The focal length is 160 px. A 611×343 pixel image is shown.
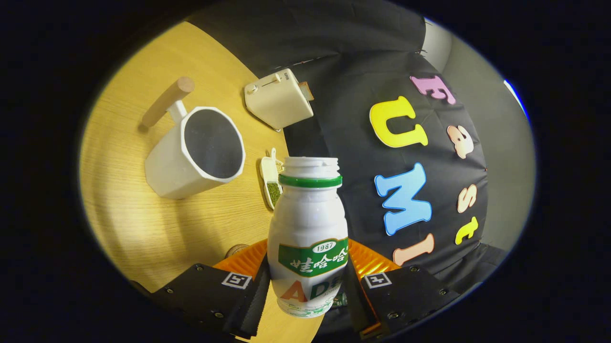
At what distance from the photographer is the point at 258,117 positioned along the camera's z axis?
0.418 metres

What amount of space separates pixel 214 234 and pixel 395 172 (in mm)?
704

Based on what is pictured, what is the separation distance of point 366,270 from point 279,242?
6.1 centimetres

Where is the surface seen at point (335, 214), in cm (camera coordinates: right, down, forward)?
(1.6, 2.4, 8.8)

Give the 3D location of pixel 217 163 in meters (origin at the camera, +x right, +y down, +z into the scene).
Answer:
(-0.088, -0.016, 0.135)

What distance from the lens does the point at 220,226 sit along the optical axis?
196mm

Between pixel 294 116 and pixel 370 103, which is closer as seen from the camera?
pixel 294 116

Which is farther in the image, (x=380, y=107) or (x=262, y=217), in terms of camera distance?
(x=380, y=107)

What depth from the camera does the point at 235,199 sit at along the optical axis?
25.0 cm

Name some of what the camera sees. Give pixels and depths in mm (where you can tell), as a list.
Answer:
- cream toaster [276, 100]: 355 mm
- wooden handle [168, 102]
- light wood-grain bench [143, 228]

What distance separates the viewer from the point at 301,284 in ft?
0.260

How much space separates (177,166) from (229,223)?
15.9 centimetres

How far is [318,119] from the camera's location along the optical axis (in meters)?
0.696

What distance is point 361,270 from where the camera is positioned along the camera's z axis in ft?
0.265

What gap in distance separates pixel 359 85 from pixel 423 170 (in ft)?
1.905

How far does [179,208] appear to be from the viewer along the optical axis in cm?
14.0

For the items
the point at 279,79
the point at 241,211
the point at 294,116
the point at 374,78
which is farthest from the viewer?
the point at 374,78

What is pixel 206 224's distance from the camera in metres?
0.172
